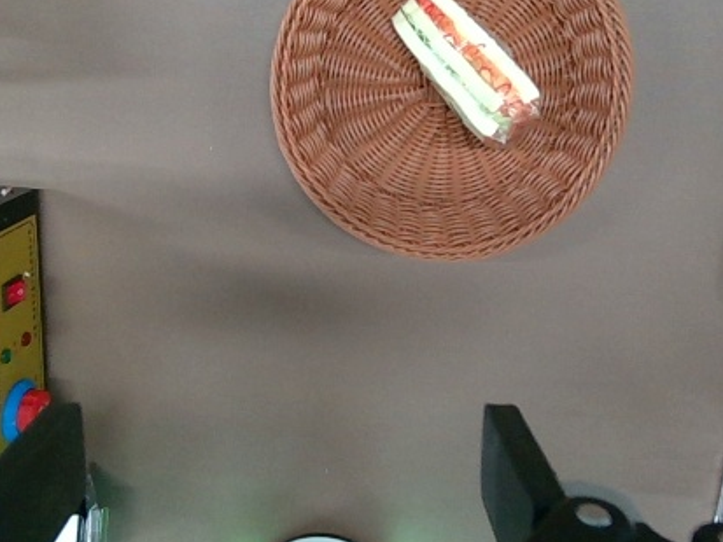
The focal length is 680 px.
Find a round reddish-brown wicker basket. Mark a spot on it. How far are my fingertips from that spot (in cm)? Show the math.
Where the fingertips would meet: pixel (288, 415), depth ≈ 16.3 cm
Round reddish-brown wicker basket: pixel (370, 156), depth ≈ 61.4 cm
Ahead = object depth − fingertip depth = 61.4 − 16.3 = 45.1 cm
Right of the fingertips ≈ 4.0 cm
Down from the fingertips ≈ -9.0 cm
Total distance = √(ahead² + right² + down²) = √(45.1² + 4.0² + (-9.0)²) = 46.2 cm
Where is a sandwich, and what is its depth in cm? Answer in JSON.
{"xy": [466, 60], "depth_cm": 51.2}
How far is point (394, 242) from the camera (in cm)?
59.2
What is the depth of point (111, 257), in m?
0.67
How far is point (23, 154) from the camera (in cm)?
65.2
